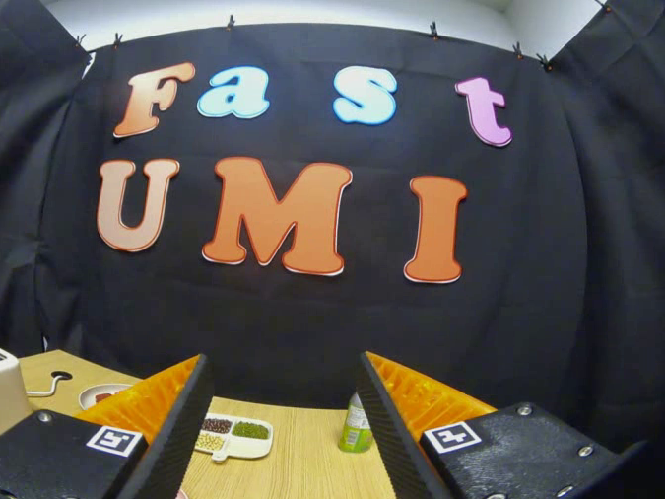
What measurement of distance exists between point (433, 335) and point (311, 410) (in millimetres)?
367

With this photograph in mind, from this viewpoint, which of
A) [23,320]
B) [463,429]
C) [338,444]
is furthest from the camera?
[23,320]

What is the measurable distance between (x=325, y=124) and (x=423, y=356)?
75.7 cm

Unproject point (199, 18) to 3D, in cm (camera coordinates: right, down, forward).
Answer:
(-60.4, -129.4, 108.3)

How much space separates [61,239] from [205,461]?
989 millimetres

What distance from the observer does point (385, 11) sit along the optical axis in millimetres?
1153

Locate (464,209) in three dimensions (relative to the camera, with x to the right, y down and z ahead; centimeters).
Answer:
(35.4, -11.4, 80.4)

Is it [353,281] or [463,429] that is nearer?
[463,429]

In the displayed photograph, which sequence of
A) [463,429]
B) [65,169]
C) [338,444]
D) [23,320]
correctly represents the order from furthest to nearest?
[65,169]
[23,320]
[338,444]
[463,429]

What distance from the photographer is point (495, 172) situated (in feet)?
2.659

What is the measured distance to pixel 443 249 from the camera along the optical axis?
2.613 ft

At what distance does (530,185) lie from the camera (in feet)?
2.631

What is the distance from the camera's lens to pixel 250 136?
837 millimetres

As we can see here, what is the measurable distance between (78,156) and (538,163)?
1.574m

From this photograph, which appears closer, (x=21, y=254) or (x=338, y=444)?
(x=338, y=444)

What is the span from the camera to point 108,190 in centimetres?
85.4

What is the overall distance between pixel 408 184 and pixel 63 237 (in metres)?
1.157

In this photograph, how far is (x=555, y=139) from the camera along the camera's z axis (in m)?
0.805

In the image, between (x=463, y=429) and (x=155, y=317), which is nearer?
(x=463, y=429)

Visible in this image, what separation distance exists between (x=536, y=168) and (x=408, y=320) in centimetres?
63.1

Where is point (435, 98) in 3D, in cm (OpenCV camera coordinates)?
(32.8, -50.5, 83.6)

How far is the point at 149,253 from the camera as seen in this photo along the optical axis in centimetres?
83.1

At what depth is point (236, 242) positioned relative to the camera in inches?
31.94
